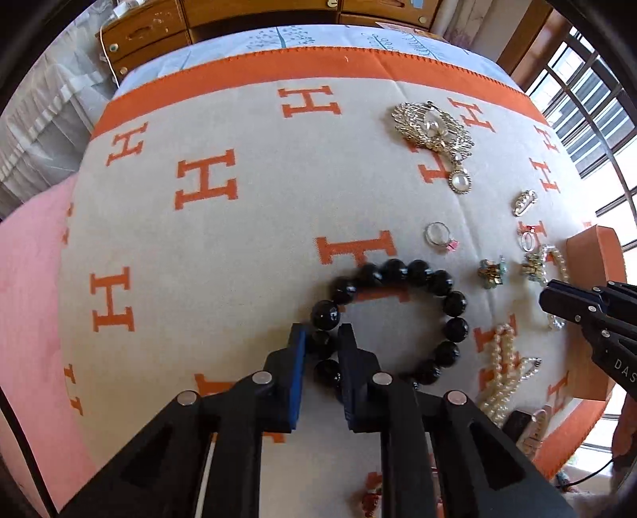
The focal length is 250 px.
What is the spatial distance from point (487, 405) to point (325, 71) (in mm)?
313

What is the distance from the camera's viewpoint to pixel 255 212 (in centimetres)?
14.2

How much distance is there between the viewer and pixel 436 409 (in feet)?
0.21

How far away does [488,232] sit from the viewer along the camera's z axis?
0.15m

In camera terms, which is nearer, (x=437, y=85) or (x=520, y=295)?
(x=520, y=295)

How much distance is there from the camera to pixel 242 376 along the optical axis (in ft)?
0.40

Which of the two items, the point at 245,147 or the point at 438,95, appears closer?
the point at 245,147

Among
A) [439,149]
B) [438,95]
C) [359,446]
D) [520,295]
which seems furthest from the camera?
[438,95]

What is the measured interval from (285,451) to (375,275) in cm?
11.4

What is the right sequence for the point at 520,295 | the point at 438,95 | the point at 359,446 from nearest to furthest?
the point at 359,446 → the point at 520,295 → the point at 438,95

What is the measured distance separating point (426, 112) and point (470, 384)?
222 millimetres

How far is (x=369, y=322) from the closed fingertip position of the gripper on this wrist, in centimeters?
3.0

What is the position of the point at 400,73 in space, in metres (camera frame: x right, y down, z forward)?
(0.089, -0.211, 0.188)

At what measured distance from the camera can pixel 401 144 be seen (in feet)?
0.53

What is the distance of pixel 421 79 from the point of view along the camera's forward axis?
189 millimetres

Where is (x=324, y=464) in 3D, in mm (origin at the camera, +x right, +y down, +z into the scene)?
(4, 114, 111)

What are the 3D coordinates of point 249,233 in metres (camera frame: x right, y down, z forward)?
(-0.040, -0.022, 0.139)

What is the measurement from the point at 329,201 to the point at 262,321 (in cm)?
8.1

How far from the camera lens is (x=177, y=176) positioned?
147mm

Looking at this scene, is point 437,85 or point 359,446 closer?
point 359,446

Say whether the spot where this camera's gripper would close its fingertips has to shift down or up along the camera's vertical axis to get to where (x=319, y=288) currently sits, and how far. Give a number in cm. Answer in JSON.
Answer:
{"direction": "up", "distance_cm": 2.5}

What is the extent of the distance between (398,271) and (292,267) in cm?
5.9

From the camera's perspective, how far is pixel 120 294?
0.13 meters

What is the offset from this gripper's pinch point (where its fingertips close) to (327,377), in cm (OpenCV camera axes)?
(0.5, 2.1, -1.2)

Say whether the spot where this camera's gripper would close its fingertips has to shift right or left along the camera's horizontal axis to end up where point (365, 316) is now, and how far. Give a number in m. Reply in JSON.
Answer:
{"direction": "right", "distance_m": 0.027}

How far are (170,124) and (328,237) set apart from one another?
17.4cm

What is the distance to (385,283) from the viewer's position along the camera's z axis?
0.439 ft
